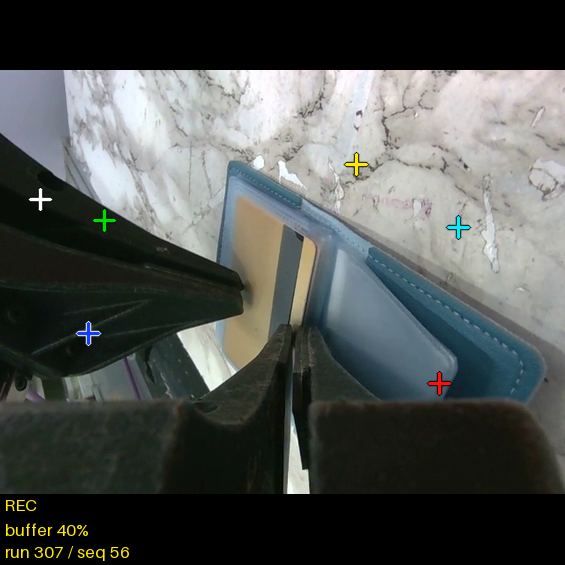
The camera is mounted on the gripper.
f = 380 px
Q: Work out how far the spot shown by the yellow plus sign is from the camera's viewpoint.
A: 125 mm
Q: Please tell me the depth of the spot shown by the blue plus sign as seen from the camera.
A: 166 mm
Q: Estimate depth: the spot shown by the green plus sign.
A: 146 mm
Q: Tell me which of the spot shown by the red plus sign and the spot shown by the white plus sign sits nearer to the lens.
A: the spot shown by the red plus sign
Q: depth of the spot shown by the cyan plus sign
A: 98 mm
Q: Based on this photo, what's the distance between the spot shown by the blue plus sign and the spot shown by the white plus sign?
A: 59 mm
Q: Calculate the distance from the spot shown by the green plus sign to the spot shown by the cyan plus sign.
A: 122 mm
